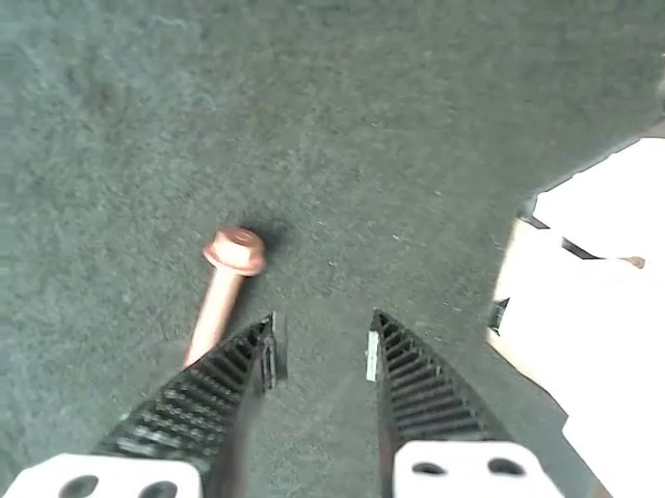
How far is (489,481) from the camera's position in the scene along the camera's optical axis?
6.9cm

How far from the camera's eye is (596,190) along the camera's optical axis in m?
0.179

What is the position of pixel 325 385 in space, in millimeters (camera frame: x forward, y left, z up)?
(201, -1, -61)

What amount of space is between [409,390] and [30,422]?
161mm

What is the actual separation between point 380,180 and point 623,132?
0.091 meters

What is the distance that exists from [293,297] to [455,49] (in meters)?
0.103

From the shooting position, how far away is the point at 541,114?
0.165 metres

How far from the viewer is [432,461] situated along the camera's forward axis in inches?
2.88

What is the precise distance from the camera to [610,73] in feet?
0.534

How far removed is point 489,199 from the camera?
176 millimetres

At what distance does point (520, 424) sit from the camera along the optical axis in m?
0.231

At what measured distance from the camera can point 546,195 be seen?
0.585 feet

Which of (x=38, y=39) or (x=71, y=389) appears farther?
(x=71, y=389)

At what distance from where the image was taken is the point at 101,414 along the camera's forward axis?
0.607 feet

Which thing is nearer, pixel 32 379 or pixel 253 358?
pixel 253 358

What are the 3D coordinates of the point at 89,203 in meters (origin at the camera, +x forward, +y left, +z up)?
(0.153, 0.076, 0.012)

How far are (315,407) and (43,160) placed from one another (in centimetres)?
14.0

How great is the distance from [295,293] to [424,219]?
0.056 metres

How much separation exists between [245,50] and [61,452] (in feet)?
0.558

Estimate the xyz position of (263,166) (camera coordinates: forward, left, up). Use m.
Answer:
(0.157, 0.020, 0.025)
